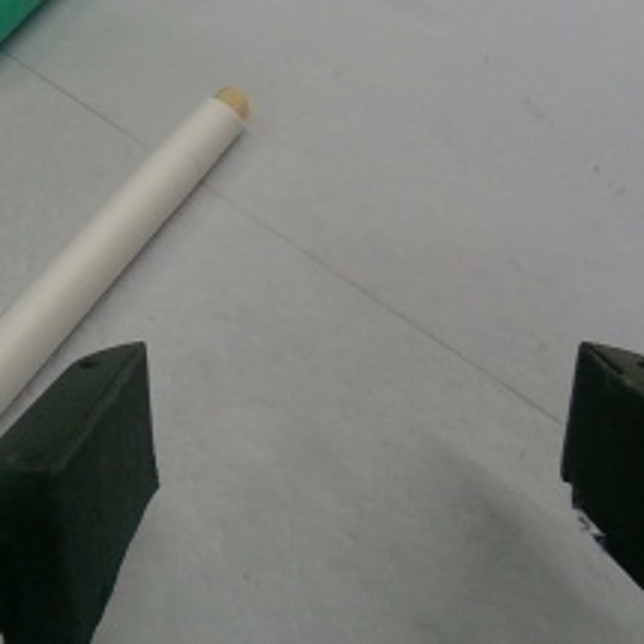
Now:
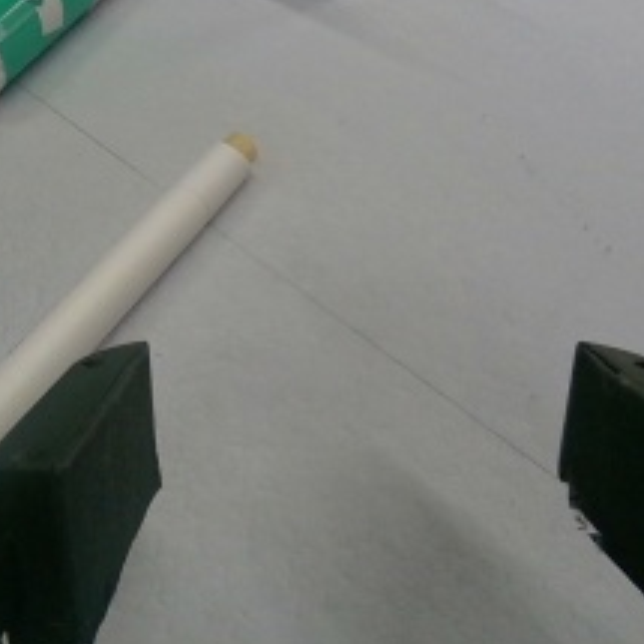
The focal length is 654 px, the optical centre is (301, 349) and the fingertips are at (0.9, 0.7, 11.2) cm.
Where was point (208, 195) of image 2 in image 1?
[198, 153]
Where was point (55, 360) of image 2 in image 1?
[44, 327]
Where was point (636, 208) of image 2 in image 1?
out of view
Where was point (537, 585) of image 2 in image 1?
[550, 539]
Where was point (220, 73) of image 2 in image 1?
[209, 29]
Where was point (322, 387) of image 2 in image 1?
[321, 344]
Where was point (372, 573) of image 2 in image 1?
[377, 531]
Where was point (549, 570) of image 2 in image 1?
[562, 524]
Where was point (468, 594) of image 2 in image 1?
[478, 550]
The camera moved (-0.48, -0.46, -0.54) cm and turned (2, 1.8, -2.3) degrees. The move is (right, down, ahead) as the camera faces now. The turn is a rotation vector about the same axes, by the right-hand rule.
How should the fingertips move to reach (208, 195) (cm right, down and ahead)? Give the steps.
Same point in image 1: (198, 153)
Lens distortion: small
Corrected for the turn = (198, 153) rotated by (-2, -1.8, 2.3) degrees = (185, 172)
Shift in x = 185 - 208 = -23 px
Pixels from centre = 185 - 301 = -116 px
Depth = (focal length × move right - pixels from centre × move ahead) / shift = (654 × (-0.48) - (-116) × (-0.54)) / (-23) = (-313.92 - 62.64) / (-23) = -376.56 / (-23) = 16.4 cm
Right of the camera = (x - centre x) × depth / focal length = (208 - 301) × 16.4 / 654 = -2.3 cm
Down from the camera = (y - centre y) × depth / focal length = (195 - 349) × 16.4 / 654 = -3.9 cm
Offset = (right, down, depth) - fingertips = (-2.3, -3.9, 16.4) - (0.9, 0.7, 11.2) = (-3.2, -4.6, 5.2) cm
Is that point where the fingertips would close? no
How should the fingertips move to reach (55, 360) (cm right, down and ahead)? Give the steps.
Same point in image 1: (44, 327)
Lens distortion: small
Corrected for the turn = (44, 327) rotated by (-2, -1.8, 2.3) degrees = (21, 339)
Shift in x = 21 - 55 = -34 px
Pixels from centre = 21 - 301 = -280 px
Depth = (focal length × move right - pixels from centre × move ahead) / shift = (654 × (-0.48) - (-280) × (-0.54)) / (-34) = (-313.92 - 151.2) / (-34) = -465.12 / (-34) = 13.7 cm
Right of the camera = (x - centre x) × depth / focal length = (55 - 301) × 13.7 / 654 = -5.2 cm
Down from the camera = (y - centre y) × depth / focal length = (360 - 349) × 13.7 / 654 = 0.2 cm
Offset = (right, down, depth) - fingertips = (-5.2, 0.2, 13.7) - (0.9, 0.7, 11.2) = (-6.1, -0.5, 2.5) cm
Is that point where the fingertips would close? no
